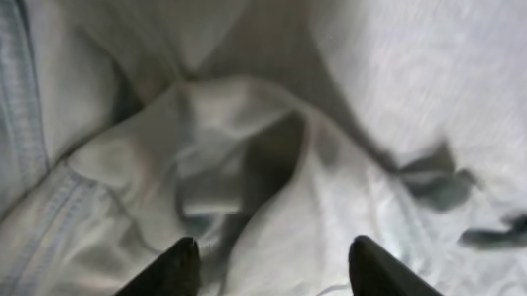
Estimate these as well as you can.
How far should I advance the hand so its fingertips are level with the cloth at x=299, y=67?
Close to 7.4 centimeters.
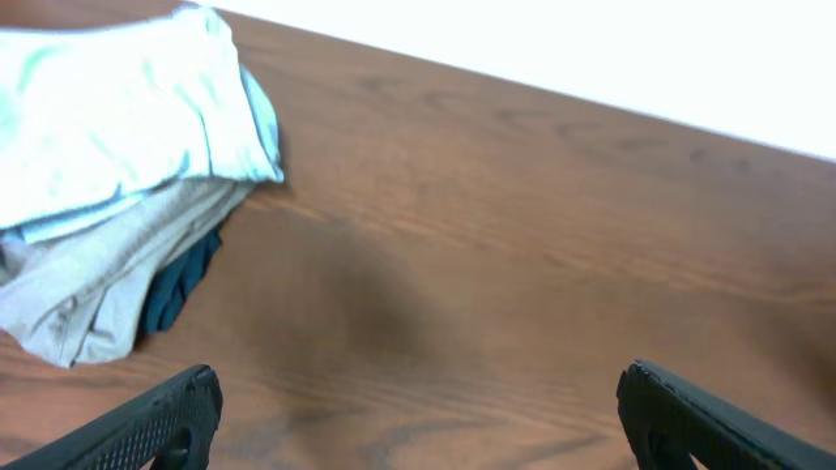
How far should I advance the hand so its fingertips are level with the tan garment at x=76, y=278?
Close to 18.2 centimeters.
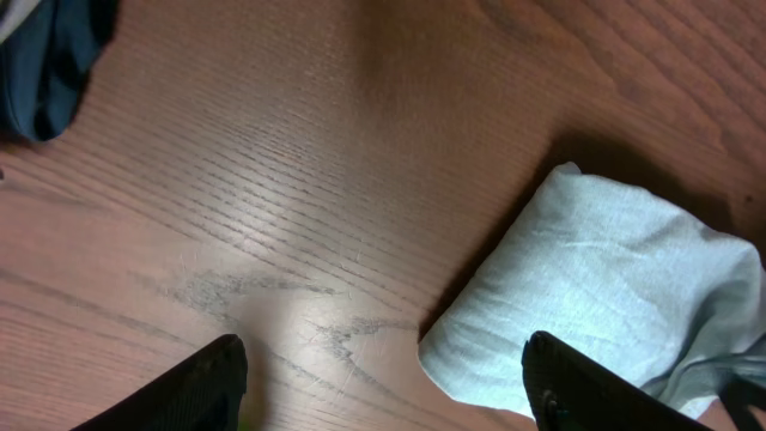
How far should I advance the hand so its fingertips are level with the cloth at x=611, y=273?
Close to 10.8 centimeters.
